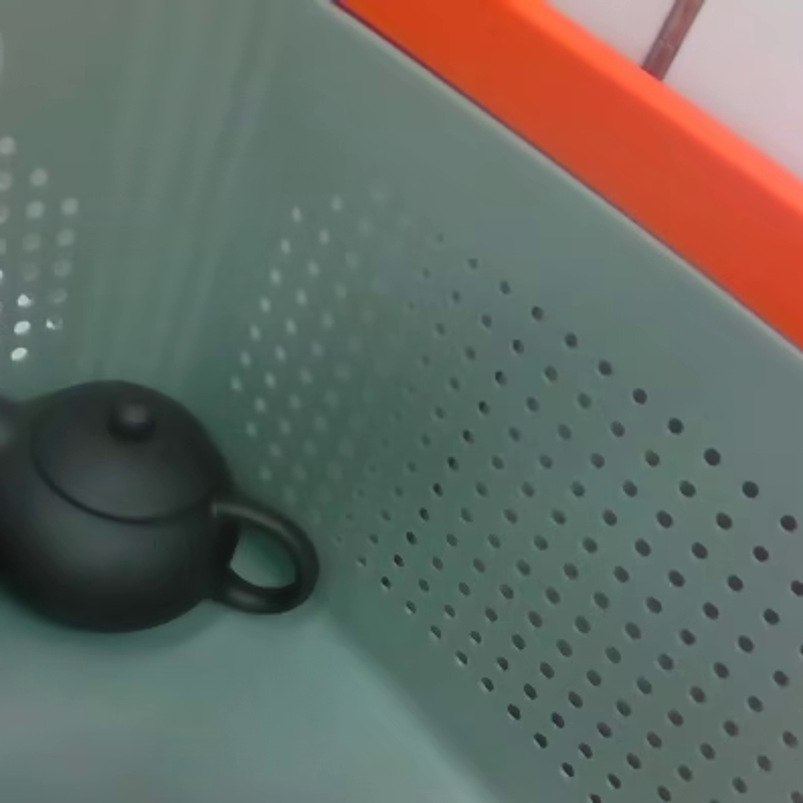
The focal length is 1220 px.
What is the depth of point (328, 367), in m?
0.34
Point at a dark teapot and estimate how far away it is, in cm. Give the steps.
Location: (106, 510)
Edges: (133, 384), (137, 627)
Size in the image = √((137 − 133)² + (627 − 384)²) = 243 px
Actual size ≈ 7.0 cm
Distance = focal length × actual size / size in the image = 1220 × 7.0 / 243 = 35.1 cm
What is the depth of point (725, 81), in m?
0.26
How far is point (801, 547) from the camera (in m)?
0.25
